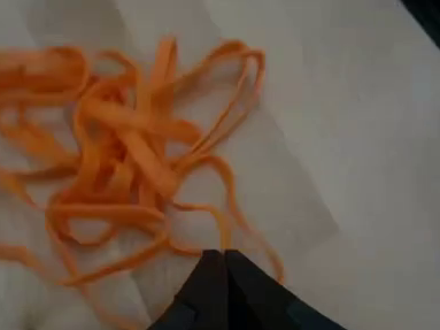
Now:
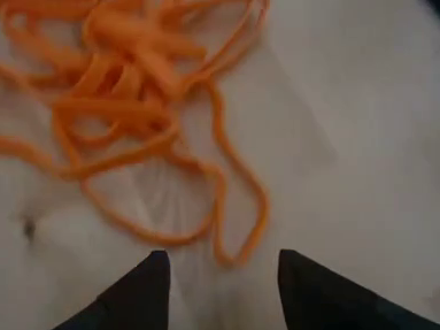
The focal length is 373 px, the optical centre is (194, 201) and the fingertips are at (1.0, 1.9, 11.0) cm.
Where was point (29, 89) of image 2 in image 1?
[23, 191]
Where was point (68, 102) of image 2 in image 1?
[63, 208]
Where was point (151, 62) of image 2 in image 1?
[141, 162]
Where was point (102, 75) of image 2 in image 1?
[95, 174]
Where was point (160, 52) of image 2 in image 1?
[151, 146]
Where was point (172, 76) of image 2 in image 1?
[163, 176]
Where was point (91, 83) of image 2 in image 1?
[84, 184]
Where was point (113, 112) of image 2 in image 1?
[108, 213]
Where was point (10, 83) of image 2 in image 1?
[4, 187]
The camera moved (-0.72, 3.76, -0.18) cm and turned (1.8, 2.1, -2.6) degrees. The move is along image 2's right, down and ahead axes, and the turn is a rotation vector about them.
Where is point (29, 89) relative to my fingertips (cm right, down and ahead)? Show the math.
Match in image 1: (23, 191)
Lens distortion: small
With the camera's turn undone = (23, 191) rotated by (-1.8, -2.1, 2.6) degrees = (7, 194)
Shift in y = 194 - 89 = 105 px
Pixels from centre = 194 - 201 = -7 px
Depth = (focal length * move down - pixels from centre * move ahead) / shift = (373 * 3.76 - (-7) * (-0.18)) / 105 = (1402.48 - 1.26) / 105 = 1401.22 / 105 = 13.3 cm
Right of the camera = (x - centre x) * depth / focal length = (29 - 194) * 13.3 / 373 = -5.9 cm
Down from the camera = (y - centre y) * depth / focal length = (89 - 201) * 13.3 / 373 = -4.0 cm
From the fingertips = (right, down, depth) - fingertips = (-5.9, -4.0, 13.3) - (1.0, 1.9, 11.0) = (-6.9, -5.9, 2.3) cm
Would the fingertips close on that exact spot? no
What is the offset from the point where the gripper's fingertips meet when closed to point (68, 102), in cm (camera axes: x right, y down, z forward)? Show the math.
Match in image 1: (63, 208)
Lens distortion: small
With the camera's turn undone = (63, 208) rotated by (-1.8, -2.1, 2.6) degrees = (47, 214)
Shift in y = 214 - 102 = 112 px
Pixels from centre = 214 - 201 = 13 px
Depth = (focal length * move down - pixels from centre * move ahead) / shift = (373 * 3.76 - 13 * (-0.18)) / 112 = (1402.48 - (-2.34)) / 112 = 1404.82 / 112 = 12.5 cm
Right of the camera = (x - centre x) * depth / focal length = (68 - 194) * 12.5 / 373 = -4.2 cm
Down from the camera = (y - centre y) * depth / focal length = (102 - 201) * 12.5 / 373 = -3.3 cm
From the fingertips = (right, down, depth) - fingertips = (-4.2, -3.3, 12.5) - (1.0, 1.9, 11.0) = (-5.2, -5.2, 1.5) cm
Would the fingertips close on that exact spot? no
